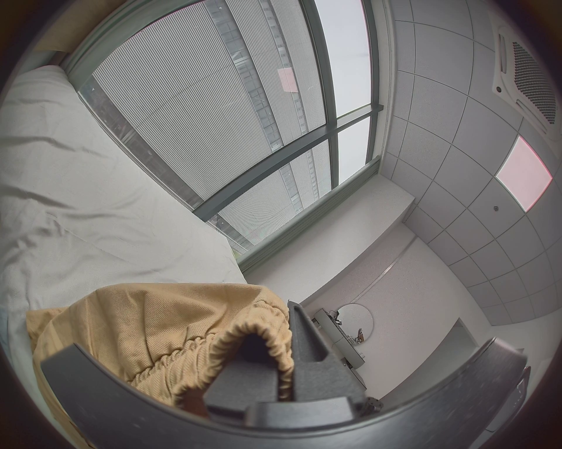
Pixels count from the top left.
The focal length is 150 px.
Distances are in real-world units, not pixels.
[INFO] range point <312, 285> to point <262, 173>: 1.46 m.
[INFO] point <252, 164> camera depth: 1.36 m.
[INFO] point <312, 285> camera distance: 1.85 m.
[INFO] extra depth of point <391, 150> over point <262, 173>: 0.49 m.
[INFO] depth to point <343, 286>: 2.33 m.
